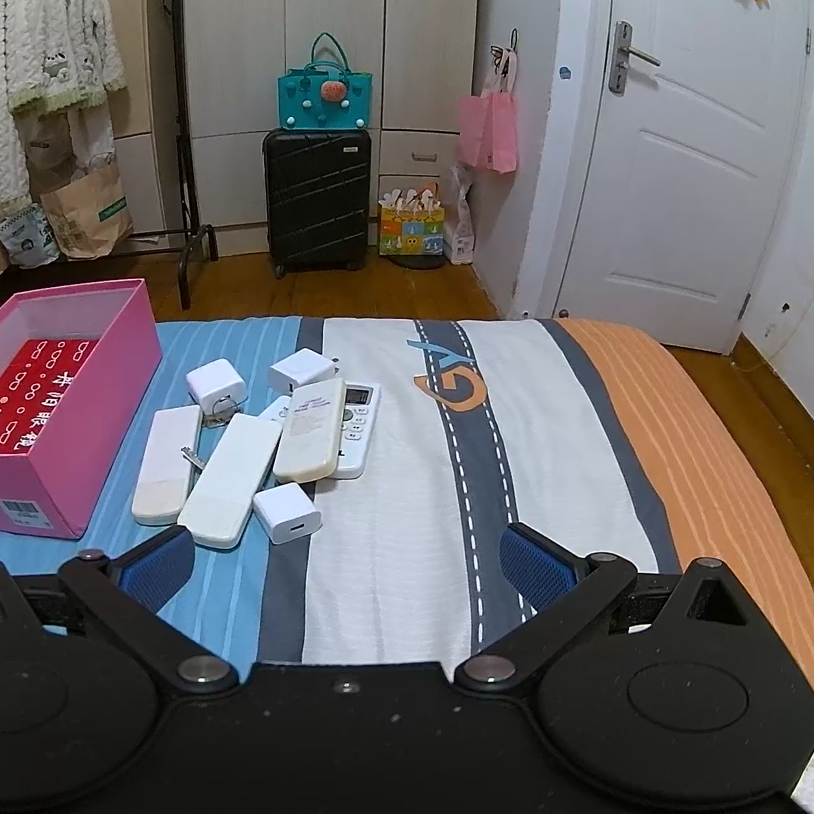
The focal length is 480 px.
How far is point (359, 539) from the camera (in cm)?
35.0
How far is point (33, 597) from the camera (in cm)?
7.2
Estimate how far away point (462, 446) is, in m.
0.417
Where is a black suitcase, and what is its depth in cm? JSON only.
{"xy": [317, 174], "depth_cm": 147.4}
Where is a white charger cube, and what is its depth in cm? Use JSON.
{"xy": [285, 510], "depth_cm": 35.0}
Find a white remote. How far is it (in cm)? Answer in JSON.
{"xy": [360, 396], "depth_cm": 46.8}
